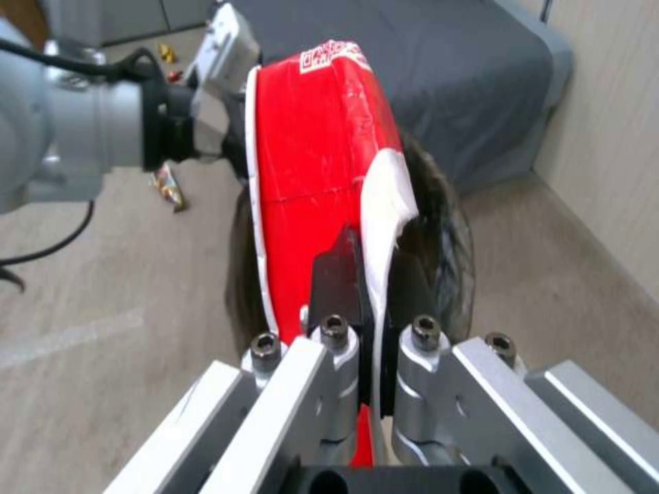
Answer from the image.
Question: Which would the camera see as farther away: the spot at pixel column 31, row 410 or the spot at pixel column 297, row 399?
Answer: the spot at pixel column 31, row 410

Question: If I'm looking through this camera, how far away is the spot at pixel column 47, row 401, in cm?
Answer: 68.5cm

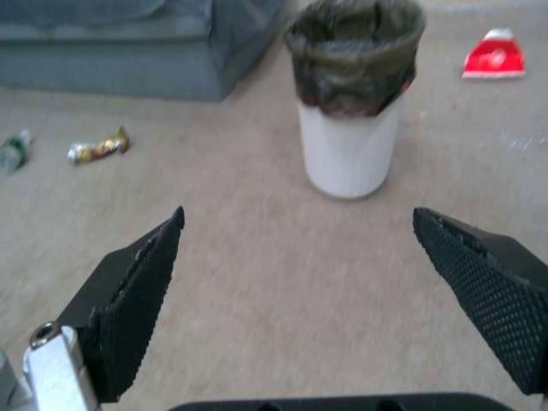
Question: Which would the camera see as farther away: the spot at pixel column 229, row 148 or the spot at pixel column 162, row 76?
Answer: the spot at pixel column 162, row 76

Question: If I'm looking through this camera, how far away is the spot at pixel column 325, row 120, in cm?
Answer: 54.7cm

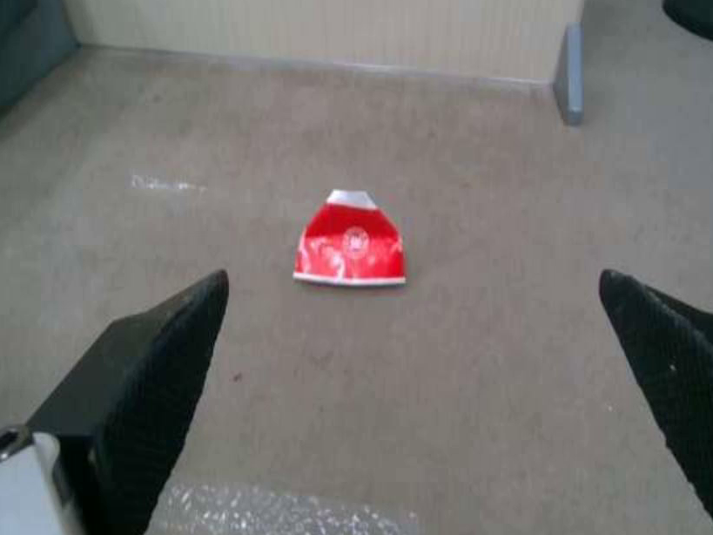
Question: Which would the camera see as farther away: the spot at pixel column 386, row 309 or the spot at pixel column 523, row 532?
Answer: the spot at pixel column 386, row 309

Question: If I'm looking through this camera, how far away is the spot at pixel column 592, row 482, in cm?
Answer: 43.2cm

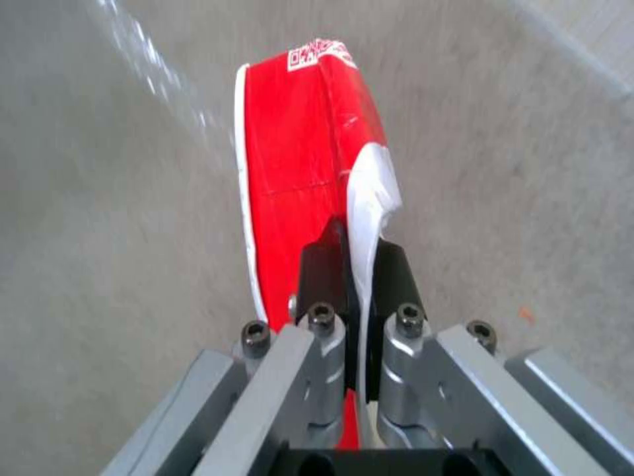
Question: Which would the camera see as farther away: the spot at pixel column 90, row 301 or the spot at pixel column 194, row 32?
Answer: the spot at pixel column 194, row 32

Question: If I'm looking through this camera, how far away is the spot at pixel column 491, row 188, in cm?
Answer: 40.3cm

